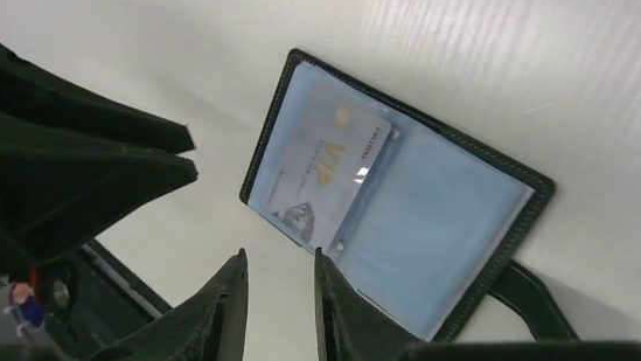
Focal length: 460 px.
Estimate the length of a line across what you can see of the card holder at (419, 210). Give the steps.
Actual size ≈ 15.7 cm
Edges: (259, 139), (504, 268)
Size in pixels = sqrt((504 - 259)^2 + (268 - 139)^2) = 277 px
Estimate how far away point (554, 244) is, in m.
0.201
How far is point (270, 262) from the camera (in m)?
0.303
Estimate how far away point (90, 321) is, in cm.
45.8
